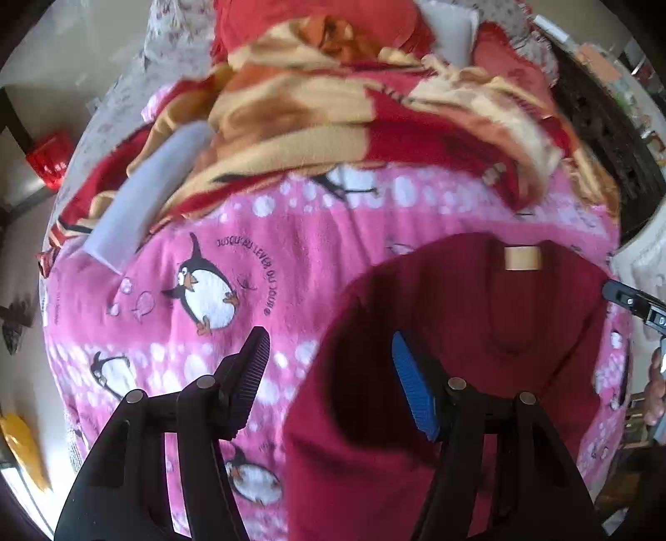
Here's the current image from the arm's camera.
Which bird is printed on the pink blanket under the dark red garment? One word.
Penguin
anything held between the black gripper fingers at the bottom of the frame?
No, nothing held
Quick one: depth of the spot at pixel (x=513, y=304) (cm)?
14.8cm.
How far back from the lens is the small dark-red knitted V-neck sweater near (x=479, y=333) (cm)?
14.4cm.
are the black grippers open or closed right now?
Both look open
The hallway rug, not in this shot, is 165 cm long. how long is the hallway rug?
The hallway rug is 165 cm long.
